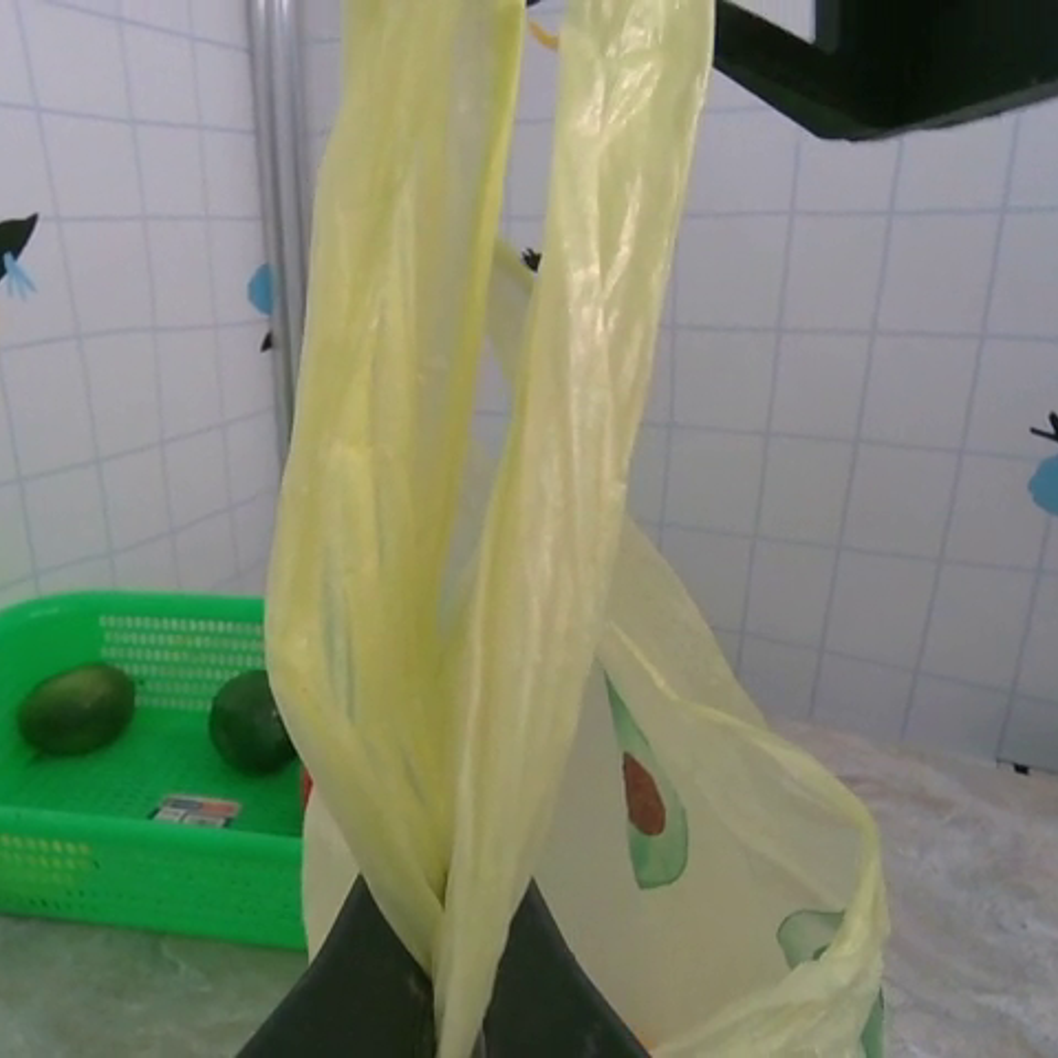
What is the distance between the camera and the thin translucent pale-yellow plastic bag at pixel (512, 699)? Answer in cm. 7.6cm
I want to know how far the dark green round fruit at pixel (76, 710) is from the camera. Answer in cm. 59.8cm
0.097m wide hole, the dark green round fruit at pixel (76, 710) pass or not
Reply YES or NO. YES
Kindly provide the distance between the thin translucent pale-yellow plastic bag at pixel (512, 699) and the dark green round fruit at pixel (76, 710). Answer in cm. 59.0cm
